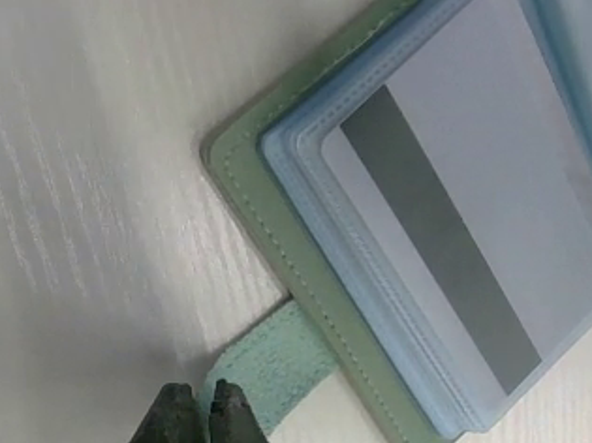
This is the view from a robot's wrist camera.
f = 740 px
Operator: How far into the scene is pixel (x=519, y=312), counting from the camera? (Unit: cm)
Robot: Roughly 18.3cm.
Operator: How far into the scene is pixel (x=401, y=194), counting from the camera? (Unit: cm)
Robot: Roughly 16.3cm.
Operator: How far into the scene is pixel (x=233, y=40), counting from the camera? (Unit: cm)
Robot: Roughly 14.5cm.
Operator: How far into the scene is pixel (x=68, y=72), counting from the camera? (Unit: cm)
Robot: Roughly 13.1cm.
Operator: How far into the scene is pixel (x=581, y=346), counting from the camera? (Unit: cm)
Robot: Roughly 21.2cm.
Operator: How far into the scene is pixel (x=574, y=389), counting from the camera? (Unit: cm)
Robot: Roughly 21.5cm.
